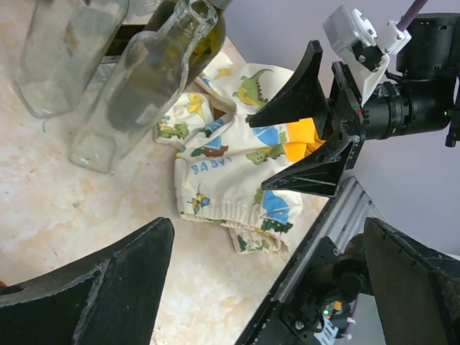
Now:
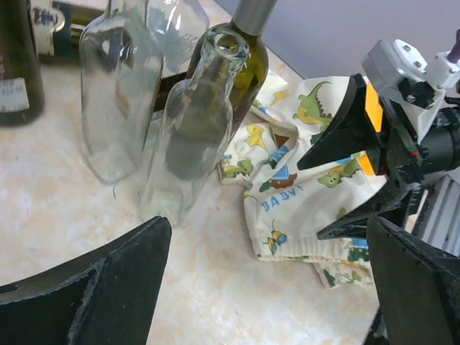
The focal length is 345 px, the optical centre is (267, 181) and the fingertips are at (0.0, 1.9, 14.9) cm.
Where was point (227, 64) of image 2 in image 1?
[194, 27]
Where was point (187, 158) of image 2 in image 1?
[130, 109]
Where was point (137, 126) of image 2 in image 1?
[83, 67]
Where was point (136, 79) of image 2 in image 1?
[91, 20]
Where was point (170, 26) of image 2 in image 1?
out of view
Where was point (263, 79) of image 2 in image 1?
[217, 50]
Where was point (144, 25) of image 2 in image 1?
out of view
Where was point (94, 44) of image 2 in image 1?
out of view
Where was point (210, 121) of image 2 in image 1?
[166, 75]
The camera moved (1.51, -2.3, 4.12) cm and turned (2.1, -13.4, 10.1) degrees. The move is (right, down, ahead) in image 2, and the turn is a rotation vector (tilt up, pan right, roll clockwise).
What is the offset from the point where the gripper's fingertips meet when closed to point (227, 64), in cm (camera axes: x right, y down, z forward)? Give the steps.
Same point in image 1: (194, 27)
Lens distortion: small
Corrected for the turn = (194, 27) rotated by (-2.1, 13.4, -10.1) degrees = (252, 54)
Shift in x = 252 - 227 = 25 px
Pixels from centre = 252 - 267 = -15 px
Depth = (focal length × move right - pixels from centre × move ahead) / shift = (345 × 1.51 - (-15) × 4.12) / 25 = (520.95 - (-61.8)) / 25 = 582.75 / 25 = 23.3 cm
Right of the camera = (x - centre x) × depth / focal length = (227 - 267) × 23.3 / 345 = -2.7 cm
Down from the camera = (y - centre y) × depth / focal length = (64 - 181) × 23.3 / 345 = -7.9 cm
Offset = (right, down, depth) - fingertips = (-2.7, -7.9, 23.3) - (0.0, 1.9, 14.9) = (-2.7, -9.8, 8.4) cm
Would closing now pinch that exact spot? no
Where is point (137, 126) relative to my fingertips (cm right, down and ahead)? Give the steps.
Same point in image 1: (83, 67)
Lens distortion: small
Corrected for the turn = (83, 67) rotated by (-2.1, 13.4, -10.1) degrees = (164, 114)
Shift in x = 164 - 137 = 27 px
Pixels from centre = 164 - 267 = -103 px
Depth = (focal length × move right - pixels from centre × move ahead) / shift = (345 × 1.51 - (-103) × 4.12) / 27 = (520.95 - (-424.36)) / 27 = 945.31 / 27 = 35.0 cm
Right of the camera = (x - centre x) × depth / focal length = (137 - 267) × 35.0 / 345 = -13.2 cm
Down from the camera = (y - centre y) × depth / focal length = (126 - 181) × 35.0 / 345 = -5.6 cm
Offset = (right, down, depth) - fingertips = (-13.2, -5.6, 35.0) - (0.0, 1.9, 14.9) = (-13.2, -7.5, 20.1) cm
Would closing now pinch that exact spot? no
